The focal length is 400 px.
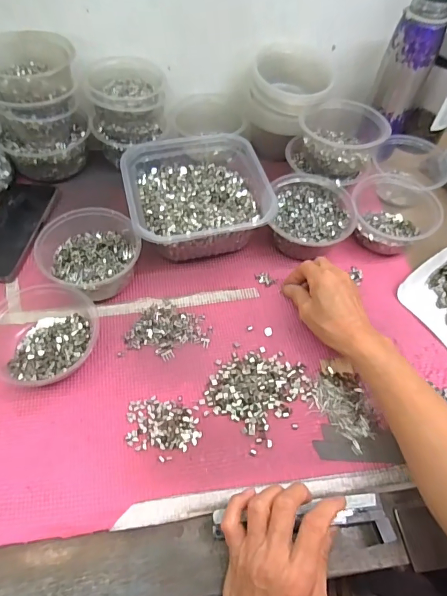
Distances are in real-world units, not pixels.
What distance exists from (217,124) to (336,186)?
0.702ft

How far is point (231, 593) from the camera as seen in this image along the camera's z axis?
332 mm

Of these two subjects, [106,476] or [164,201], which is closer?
[106,476]

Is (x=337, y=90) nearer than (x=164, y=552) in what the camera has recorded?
No

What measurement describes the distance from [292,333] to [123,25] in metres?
0.476

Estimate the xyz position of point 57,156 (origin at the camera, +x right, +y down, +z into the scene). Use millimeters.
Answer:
(-230, -195, 559)

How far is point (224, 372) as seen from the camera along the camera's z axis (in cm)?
43.8

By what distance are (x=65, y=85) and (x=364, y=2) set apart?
42.5 centimetres

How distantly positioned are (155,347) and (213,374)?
7.2 cm

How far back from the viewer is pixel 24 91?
0.506 metres

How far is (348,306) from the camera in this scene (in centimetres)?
41.7

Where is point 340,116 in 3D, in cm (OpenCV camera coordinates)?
(18.6, -28.9, 64.5)

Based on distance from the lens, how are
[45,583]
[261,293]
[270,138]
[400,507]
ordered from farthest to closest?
[270,138] → [261,293] → [400,507] → [45,583]

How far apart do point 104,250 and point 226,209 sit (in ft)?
0.534

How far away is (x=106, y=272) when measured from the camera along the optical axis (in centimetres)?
45.1

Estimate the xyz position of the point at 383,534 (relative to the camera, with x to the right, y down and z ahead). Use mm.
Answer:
(138, 204, 348)

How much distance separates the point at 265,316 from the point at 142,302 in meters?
0.148

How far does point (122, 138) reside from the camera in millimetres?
563

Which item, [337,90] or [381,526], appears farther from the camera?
[337,90]

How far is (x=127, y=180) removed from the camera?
19.50 inches

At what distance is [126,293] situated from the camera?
490 mm

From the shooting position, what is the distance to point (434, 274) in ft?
1.692

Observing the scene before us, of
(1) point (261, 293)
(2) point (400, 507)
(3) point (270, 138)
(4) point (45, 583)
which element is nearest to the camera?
(4) point (45, 583)
